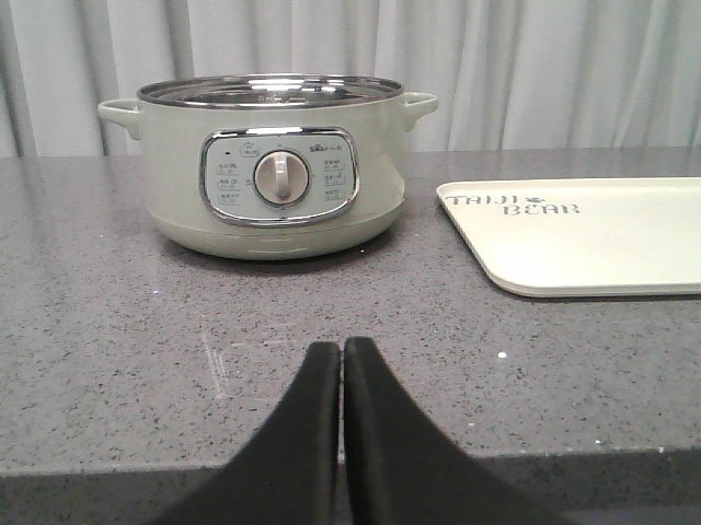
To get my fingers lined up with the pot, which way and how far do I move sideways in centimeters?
4.6 centimetres to the left, more or less.
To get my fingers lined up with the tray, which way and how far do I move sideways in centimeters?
21.4 centimetres to the right, more or less.
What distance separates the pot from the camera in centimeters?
39.7 centimetres.
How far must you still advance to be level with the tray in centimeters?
36.2 centimetres in the pointing direction.
